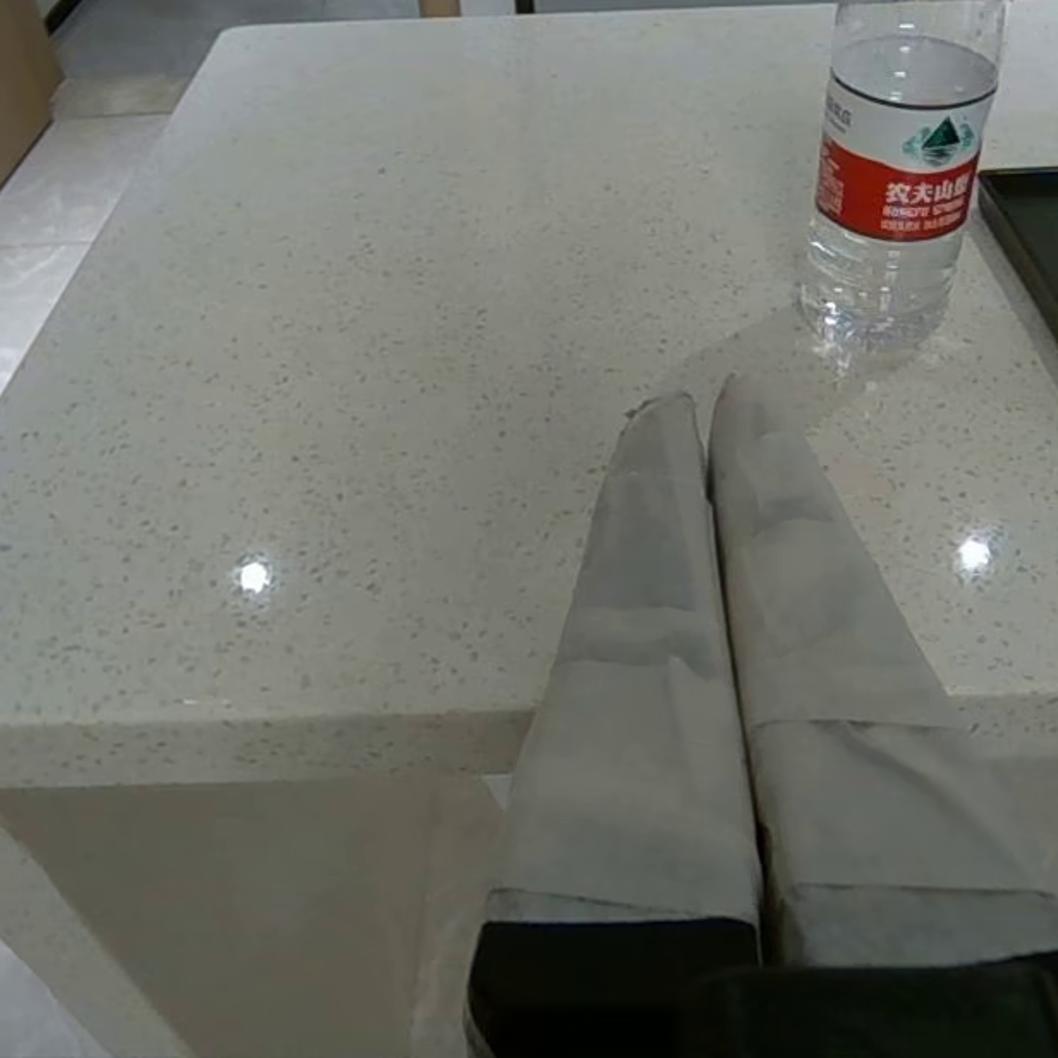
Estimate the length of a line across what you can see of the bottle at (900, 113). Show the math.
Actual size ≈ 6.2 cm
Opposite edges: (824, 102), (987, 127)
Size in the image = sqrt((987 - 824)^2 + (127 - 102)^2) = 165 px
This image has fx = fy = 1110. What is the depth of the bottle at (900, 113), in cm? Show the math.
Depth = focal length * actual size / size in the image = 1110 * 6.2 / 165 = 41.7 cm
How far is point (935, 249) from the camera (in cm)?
44.7
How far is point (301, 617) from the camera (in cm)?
38.9
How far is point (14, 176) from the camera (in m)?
2.78
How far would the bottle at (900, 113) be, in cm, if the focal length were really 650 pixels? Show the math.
Depth = focal length * actual size / size in the image = 650 * 6.2 / 165 = 24.4 cm
